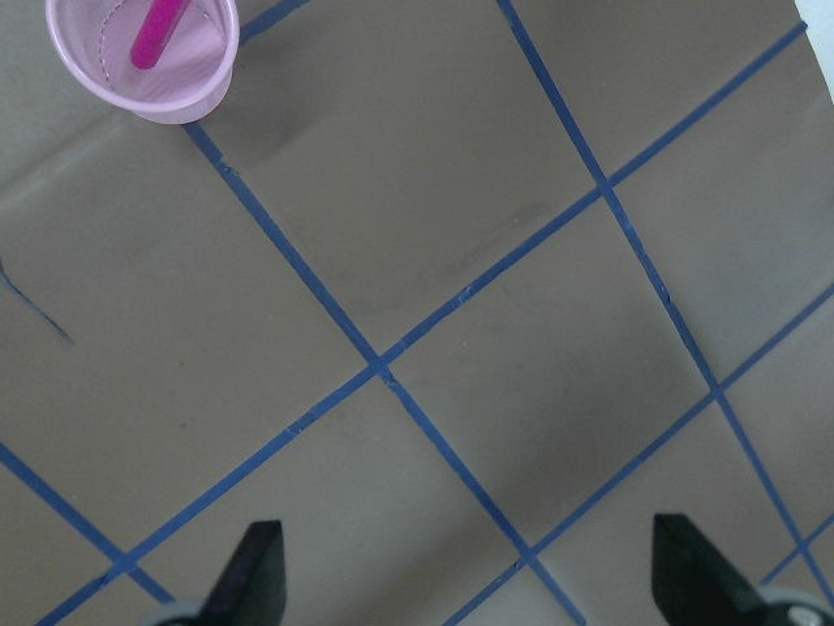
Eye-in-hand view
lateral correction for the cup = left 0.227 m
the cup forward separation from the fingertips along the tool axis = 0.261 m
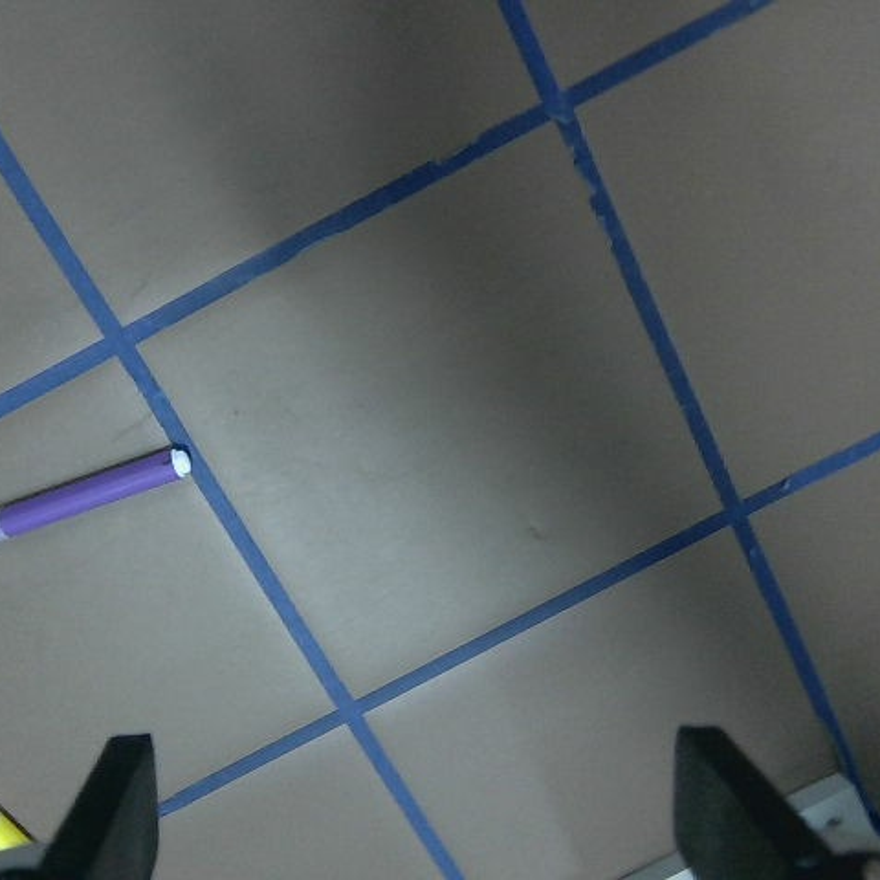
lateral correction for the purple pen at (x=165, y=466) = left 0.103 m
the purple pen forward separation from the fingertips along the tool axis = 0.263 m
